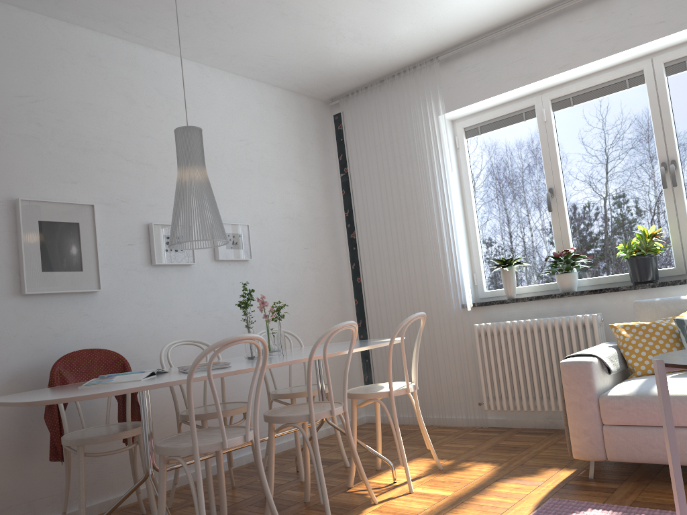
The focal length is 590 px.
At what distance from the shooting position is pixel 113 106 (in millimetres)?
3783

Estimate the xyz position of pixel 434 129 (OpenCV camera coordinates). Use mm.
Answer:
(717, -1089, 4689)

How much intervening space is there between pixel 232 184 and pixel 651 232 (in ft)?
9.56

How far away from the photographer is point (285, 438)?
450 cm

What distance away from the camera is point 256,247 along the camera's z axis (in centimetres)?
455

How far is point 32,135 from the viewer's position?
3.37m

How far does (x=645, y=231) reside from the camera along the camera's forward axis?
3.83 m

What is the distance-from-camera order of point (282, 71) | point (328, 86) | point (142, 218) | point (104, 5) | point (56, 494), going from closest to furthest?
1. point (56, 494)
2. point (104, 5)
3. point (142, 218)
4. point (282, 71)
5. point (328, 86)

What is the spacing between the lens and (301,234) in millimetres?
4949

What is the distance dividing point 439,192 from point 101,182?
2.45m

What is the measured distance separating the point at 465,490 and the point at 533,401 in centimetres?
125

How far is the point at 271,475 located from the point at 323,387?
2.48 ft

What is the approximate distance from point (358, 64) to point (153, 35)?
5.22 ft

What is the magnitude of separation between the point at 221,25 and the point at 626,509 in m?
3.54

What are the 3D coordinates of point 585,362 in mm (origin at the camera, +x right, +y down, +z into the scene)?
(1192, 466, 2932)

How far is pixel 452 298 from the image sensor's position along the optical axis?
462cm

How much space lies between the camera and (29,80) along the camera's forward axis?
11.1ft

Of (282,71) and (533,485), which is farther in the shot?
(282,71)

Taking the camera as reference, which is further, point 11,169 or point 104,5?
point 104,5

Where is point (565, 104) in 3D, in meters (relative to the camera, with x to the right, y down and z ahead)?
(1.62, -1.19, 4.34)

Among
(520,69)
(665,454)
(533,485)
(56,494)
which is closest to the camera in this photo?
(665,454)

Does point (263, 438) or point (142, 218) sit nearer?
point (263, 438)

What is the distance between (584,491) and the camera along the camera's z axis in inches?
110
